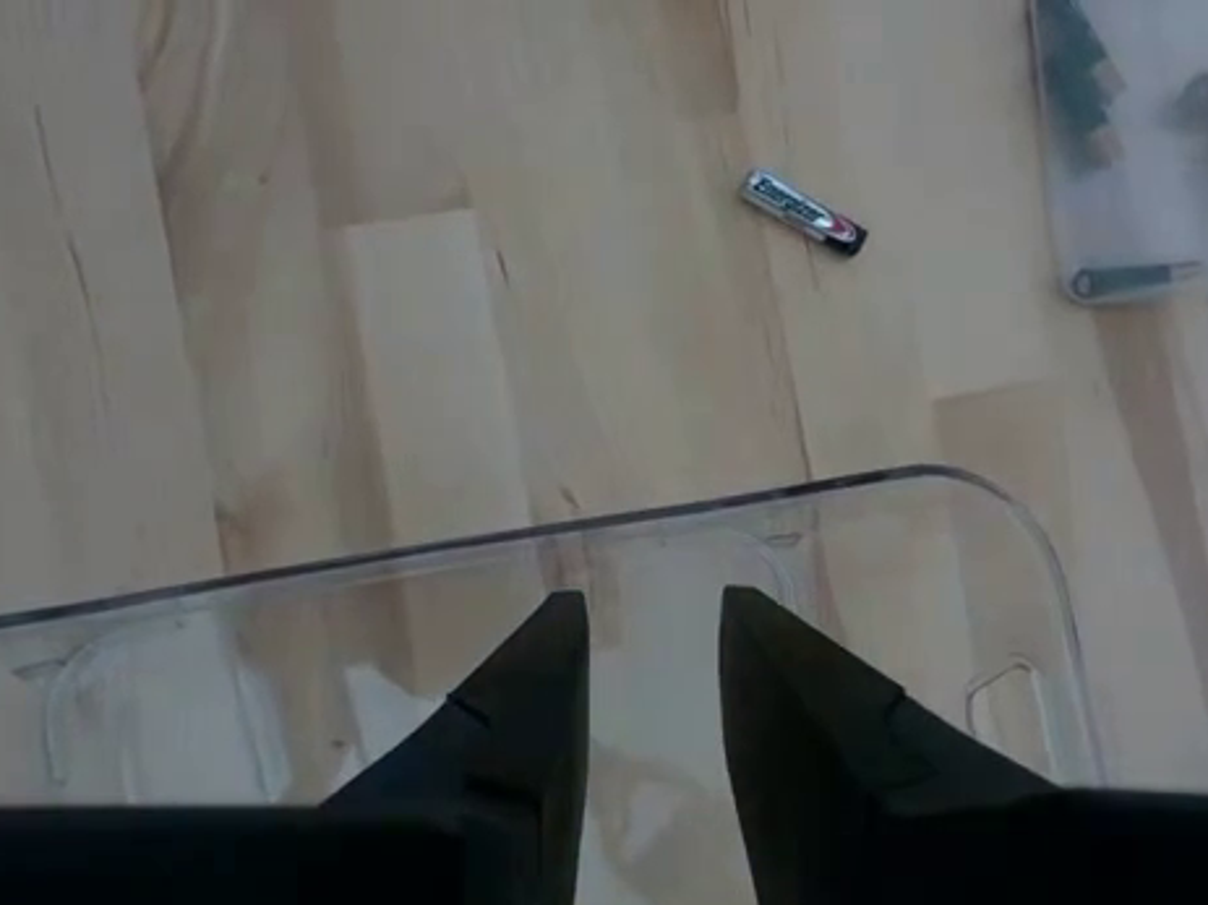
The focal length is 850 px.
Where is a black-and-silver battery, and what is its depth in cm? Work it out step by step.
Position in the image: (770, 194)
Edge pixels: (747, 180), (860, 246)
Apparent size = √((860 - 747)² + (246 - 180)²) = 131 px
True size ≈ 4.2 cm
Depth = focal length × true size / apparent size = 850 × 4.2 / 131 = 27.3 cm
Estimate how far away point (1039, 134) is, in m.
0.29
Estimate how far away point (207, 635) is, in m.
0.25
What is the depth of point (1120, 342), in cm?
29.3
